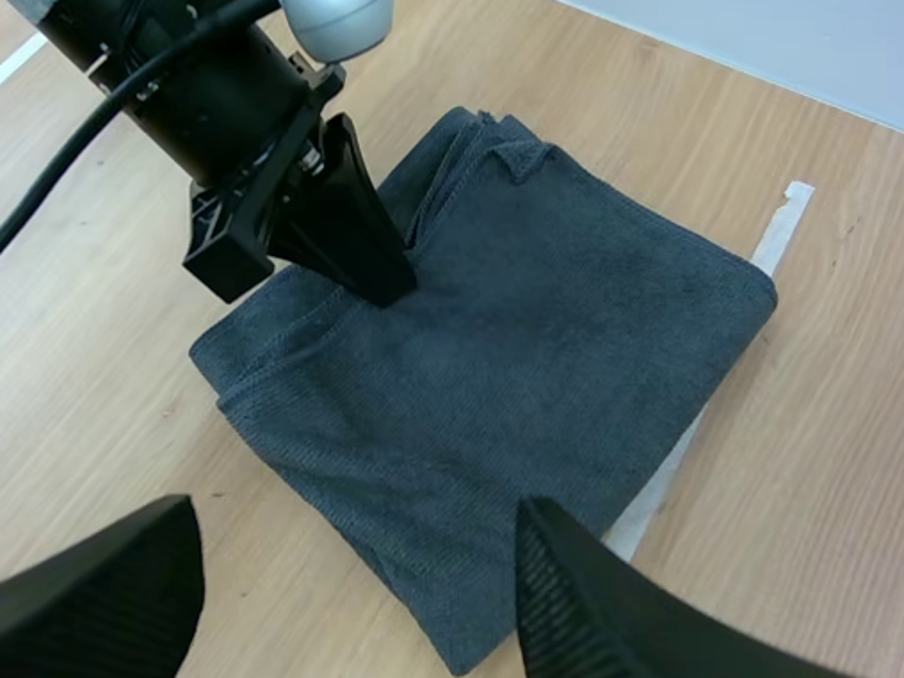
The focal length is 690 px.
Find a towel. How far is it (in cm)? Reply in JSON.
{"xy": [573, 335], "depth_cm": 30.8}
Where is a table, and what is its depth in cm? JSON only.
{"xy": [858, 442], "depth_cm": 30.0}
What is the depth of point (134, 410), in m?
0.325
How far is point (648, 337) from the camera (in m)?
0.304
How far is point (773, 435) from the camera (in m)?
0.304
